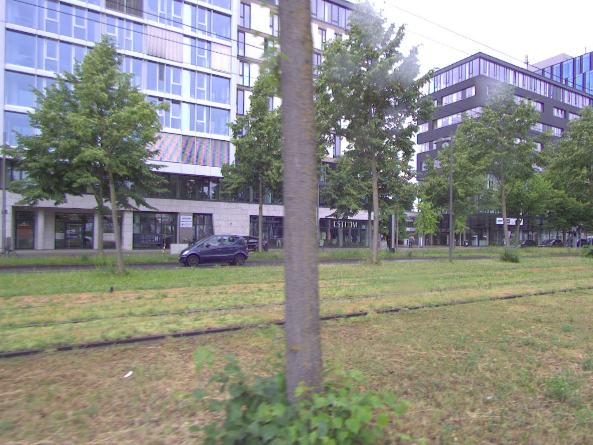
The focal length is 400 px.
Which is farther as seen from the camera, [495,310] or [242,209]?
[242,209]

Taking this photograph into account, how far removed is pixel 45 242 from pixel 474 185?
37.5 metres

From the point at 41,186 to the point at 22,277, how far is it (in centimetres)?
1268

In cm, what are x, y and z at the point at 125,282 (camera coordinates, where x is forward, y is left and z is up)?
(994, 428, -144)

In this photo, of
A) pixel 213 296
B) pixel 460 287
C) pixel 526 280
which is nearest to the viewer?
pixel 213 296

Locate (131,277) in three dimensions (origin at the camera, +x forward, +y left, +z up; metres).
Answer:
(11.48, 4.76, -1.53)

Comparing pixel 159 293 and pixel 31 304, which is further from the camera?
pixel 159 293

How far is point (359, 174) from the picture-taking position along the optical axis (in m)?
31.5

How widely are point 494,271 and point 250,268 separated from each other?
29.1 ft

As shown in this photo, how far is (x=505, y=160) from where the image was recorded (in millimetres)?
22272

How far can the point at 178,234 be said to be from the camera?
36944 mm

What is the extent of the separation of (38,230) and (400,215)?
45.7m

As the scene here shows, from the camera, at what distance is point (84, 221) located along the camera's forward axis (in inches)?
1655

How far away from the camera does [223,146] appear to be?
37.7 metres

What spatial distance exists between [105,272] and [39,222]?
26102 millimetres

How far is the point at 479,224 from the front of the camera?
196 feet

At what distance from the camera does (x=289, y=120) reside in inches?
94.6

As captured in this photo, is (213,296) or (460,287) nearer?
(213,296)

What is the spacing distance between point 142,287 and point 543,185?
140ft

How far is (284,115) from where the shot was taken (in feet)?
7.83

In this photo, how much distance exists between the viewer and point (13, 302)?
24.1 feet

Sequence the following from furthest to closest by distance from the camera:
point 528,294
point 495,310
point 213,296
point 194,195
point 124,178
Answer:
point 194,195 > point 124,178 > point 528,294 > point 213,296 > point 495,310

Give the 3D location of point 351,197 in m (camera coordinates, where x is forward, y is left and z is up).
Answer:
(30.37, -4.23, 1.88)
